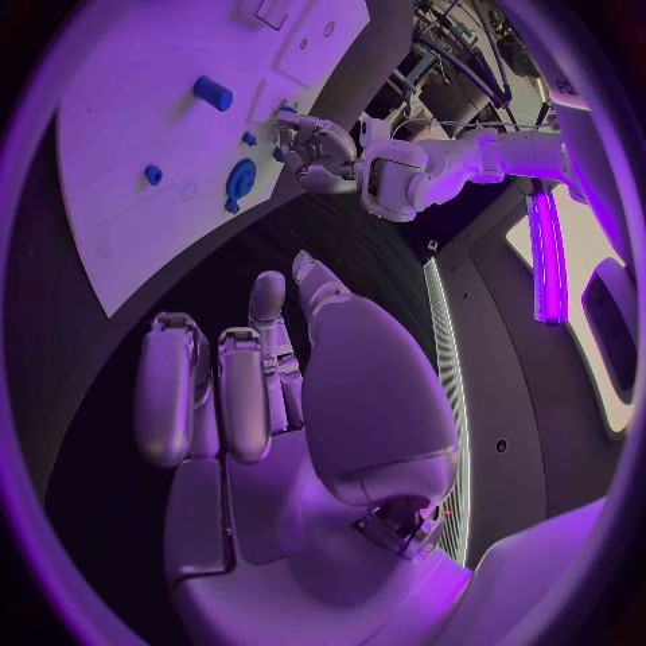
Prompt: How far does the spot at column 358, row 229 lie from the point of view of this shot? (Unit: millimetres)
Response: Approx. 1618 millimetres

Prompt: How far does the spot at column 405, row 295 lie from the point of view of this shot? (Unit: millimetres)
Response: Approx. 1677 millimetres

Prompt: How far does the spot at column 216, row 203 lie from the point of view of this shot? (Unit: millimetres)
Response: Approx. 232 millimetres

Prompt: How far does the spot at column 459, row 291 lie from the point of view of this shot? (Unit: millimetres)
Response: Approx. 1742 millimetres

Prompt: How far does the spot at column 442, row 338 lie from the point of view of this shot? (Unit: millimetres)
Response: Approx. 1625 millimetres

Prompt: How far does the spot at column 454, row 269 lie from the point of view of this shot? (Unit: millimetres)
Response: Approx. 2003 millimetres

